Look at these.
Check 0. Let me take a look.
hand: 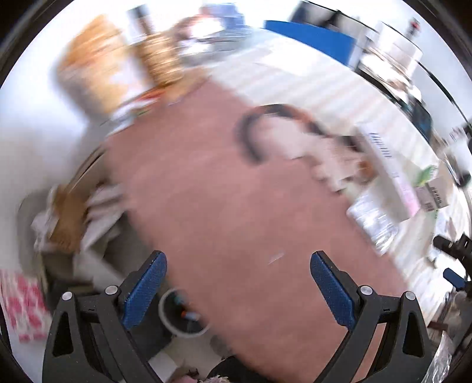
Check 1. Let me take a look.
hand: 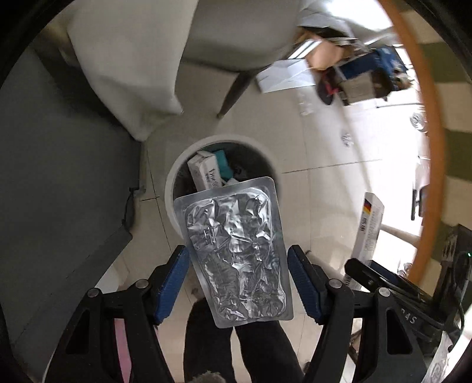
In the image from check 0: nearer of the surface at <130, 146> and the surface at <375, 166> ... surface at <375, 166>
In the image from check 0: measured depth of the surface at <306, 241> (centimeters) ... 25.9
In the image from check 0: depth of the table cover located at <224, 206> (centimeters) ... 28.6
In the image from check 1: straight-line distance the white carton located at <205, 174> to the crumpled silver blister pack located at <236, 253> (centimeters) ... 26.8
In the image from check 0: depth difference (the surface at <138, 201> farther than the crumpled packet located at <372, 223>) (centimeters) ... 4.9
